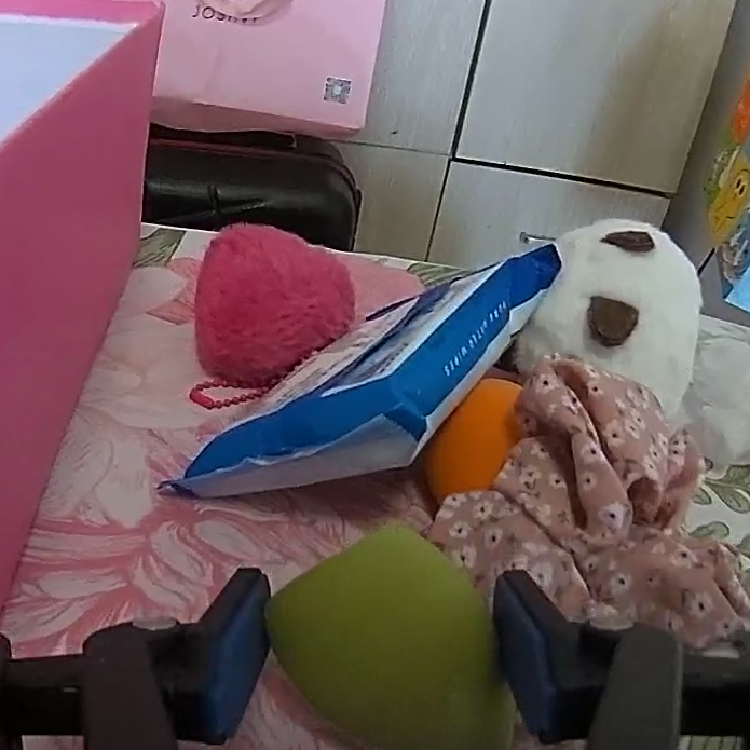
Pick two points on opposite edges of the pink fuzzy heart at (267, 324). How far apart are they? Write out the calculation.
True span ≈ 5.8 cm
Edge pixels: (249, 389), (293, 234)
Apparent span = √((293 - 249)² + (389 - 234)²) = 161 px
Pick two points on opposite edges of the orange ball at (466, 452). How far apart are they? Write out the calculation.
True span ≈ 4.4 cm
Edge pixels: (436, 505), (512, 376)
Apparent span = √((512 - 436)² + (505 - 376)²) = 150 px
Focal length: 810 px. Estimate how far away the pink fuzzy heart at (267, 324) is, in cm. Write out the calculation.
Depth = focal length · true span / apparent span = 810 · 5.8 / 161 = 29.2 cm
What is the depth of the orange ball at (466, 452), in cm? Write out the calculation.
Depth = focal length · true span / apparent span = 810 · 4.4 / 150 = 23.8 cm
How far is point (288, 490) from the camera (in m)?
0.23
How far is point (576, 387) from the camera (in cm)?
20.6
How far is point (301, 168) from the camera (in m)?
0.81
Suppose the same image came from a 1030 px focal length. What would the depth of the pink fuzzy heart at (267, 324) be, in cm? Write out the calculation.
Depth = focal length · true span / apparent span = 1030 · 5.8 / 161 = 37.1 cm
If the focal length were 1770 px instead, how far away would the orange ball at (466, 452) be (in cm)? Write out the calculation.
Depth = focal length · true span / apparent span = 1770 · 4.4 / 150 = 51.9 cm
